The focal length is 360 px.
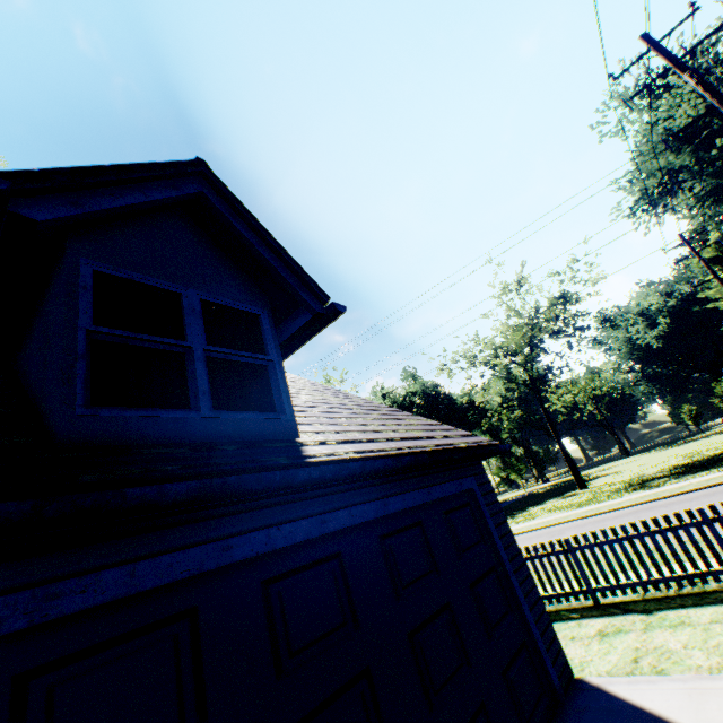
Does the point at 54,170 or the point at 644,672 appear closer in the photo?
the point at 54,170

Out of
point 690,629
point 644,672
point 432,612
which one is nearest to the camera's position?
point 432,612

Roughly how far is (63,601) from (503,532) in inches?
227

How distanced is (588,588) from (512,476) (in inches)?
2640

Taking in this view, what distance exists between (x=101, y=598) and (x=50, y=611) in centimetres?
22

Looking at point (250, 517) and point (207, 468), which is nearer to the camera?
point (207, 468)

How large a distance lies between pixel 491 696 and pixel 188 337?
5049 mm

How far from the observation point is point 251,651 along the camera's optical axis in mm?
2510

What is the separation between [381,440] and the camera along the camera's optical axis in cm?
486

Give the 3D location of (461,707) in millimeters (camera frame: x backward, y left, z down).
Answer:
(-3594, -994, 3442)

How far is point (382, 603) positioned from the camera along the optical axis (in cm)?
352

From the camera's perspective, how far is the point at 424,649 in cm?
362

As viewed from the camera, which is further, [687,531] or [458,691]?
[687,531]

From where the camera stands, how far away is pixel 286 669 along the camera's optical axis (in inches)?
103

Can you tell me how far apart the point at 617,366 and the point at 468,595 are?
88447mm

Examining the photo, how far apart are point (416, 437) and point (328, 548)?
8.35 feet

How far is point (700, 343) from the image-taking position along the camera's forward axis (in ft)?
183

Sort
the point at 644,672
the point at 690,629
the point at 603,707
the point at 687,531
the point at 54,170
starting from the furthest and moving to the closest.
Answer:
the point at 687,531 > the point at 690,629 > the point at 644,672 > the point at 603,707 > the point at 54,170

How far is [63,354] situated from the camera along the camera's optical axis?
8.89 feet

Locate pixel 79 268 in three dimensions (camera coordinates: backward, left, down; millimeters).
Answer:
(-3123, 2435, -805)

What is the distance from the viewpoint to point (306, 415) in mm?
5383

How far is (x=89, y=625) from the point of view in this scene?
2002 mm

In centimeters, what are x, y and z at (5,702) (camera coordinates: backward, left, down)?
(-168, 166, 158)
